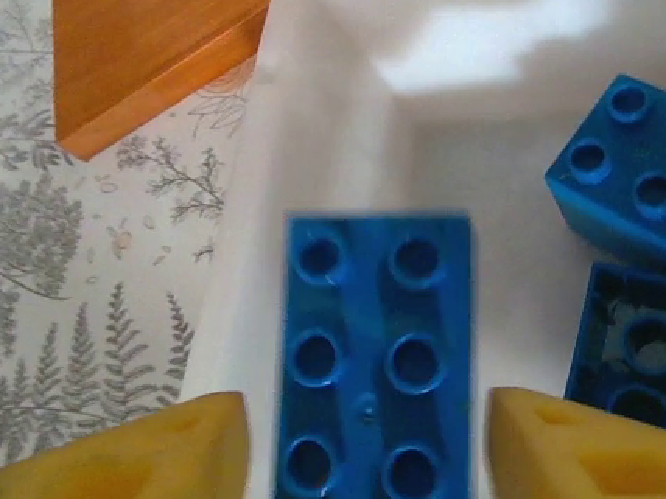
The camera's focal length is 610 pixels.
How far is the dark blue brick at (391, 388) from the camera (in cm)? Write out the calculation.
Actual span ≈ 2.7 cm
Endpoints: (282, 388), (469, 388)
Apparent span = 469 - 282 = 187 px
Distance = focal length × actual span / apparent span = 610 × 2.7 / 187 = 8.8 cm
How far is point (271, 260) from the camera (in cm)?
13.1
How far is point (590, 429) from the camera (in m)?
0.075
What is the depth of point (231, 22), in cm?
25.6
